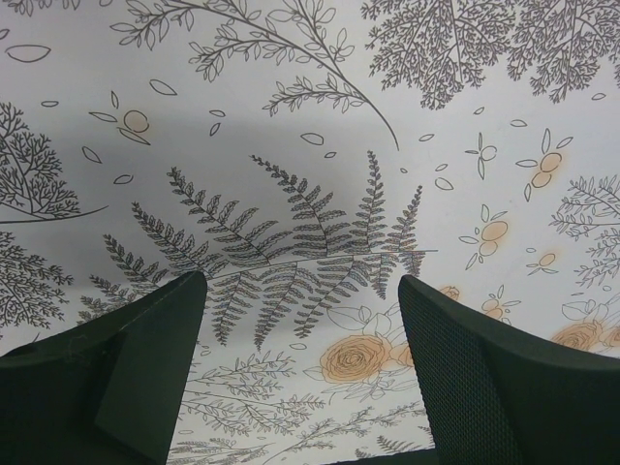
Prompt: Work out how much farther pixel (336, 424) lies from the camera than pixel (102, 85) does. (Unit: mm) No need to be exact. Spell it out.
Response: One hundred thirty millimetres

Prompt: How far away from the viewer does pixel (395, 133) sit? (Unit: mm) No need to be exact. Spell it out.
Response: One hundred thirty-nine millimetres

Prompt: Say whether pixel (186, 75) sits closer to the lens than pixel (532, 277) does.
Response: Yes

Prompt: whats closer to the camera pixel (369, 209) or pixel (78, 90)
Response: Pixel (78, 90)

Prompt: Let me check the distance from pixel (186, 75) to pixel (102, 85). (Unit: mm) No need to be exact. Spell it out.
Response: Twenty-five millimetres

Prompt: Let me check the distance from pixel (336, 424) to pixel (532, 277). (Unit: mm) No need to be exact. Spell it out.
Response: One hundred forty-seven millimetres

